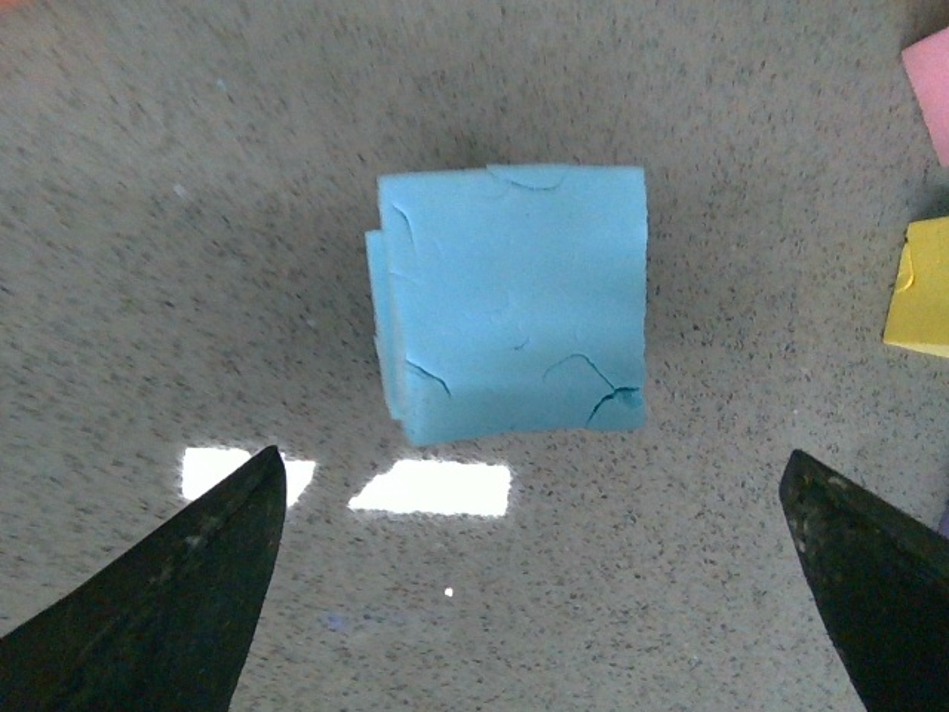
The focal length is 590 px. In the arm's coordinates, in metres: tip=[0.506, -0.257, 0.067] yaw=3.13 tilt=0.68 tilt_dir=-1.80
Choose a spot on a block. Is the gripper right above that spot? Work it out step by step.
Block: pixel (509, 267)
Where the gripper would land: (427, 453)
Gap right in the picture ≈ 0.002 m
Gap up in the picture ≈ 0.043 m
Picture right, in the arm's axes = (cos(yaw), sin(yaw)) = (cos(3.13), sin(3.13)) = (-1.000, 0.012)
Picture up, in the arm's axes = (-sin(yaw), cos(yaw)) = (-0.012, -1.000)
Move = gap right × picture right + gap up × picture up = 0.002 × (-1.000, 0.012) + 0.043 × (-0.012, -1.000) = (-0.003, -0.043) m
Target = tip + move = (0.506, -0.257) + (-0.003, -0.043) = (0.503, -0.300) m
Length of the move = √((-0.003)² + (-0.043)²) = 0.043 m
Lined up (within 0.02 m)? 0.043 ≥ 0.02, so no
